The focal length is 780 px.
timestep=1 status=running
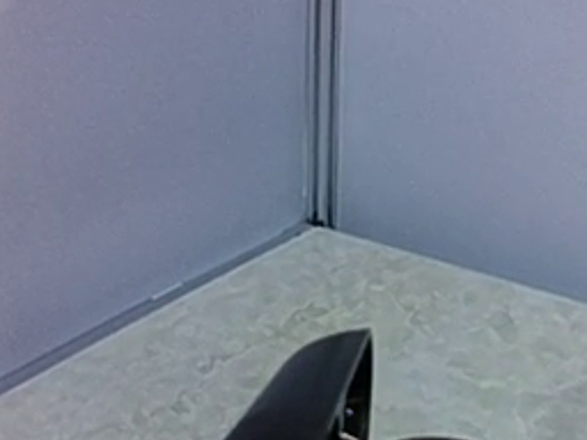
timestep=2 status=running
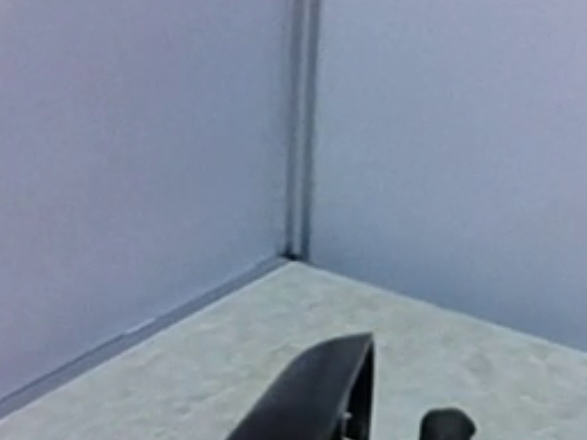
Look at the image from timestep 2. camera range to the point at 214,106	87.3 cm
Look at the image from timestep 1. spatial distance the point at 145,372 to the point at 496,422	31.3 cm
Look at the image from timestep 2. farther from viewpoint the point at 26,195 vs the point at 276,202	the point at 276,202
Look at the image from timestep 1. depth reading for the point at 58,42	67.7 cm
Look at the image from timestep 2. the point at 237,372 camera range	74.3 cm
